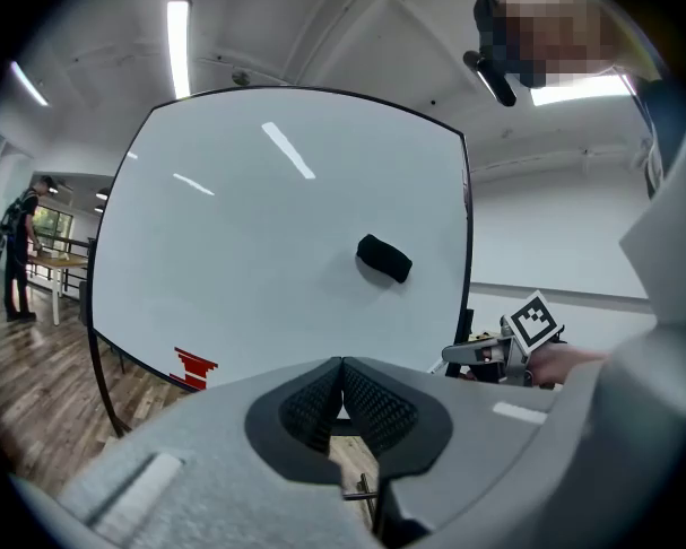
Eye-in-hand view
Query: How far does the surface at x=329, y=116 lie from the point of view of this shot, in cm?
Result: Around 36.7 centimetres.
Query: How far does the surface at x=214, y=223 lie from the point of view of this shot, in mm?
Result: Approximately 327 millimetres.
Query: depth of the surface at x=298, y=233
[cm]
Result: It's roughly 35.0 centimetres from the lens.
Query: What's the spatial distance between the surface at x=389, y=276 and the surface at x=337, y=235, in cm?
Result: 14.5 centimetres or so.
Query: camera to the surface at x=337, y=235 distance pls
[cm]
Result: Roughly 35.9 centimetres from the viewpoint.
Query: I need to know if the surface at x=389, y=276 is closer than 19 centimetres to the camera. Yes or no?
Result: no
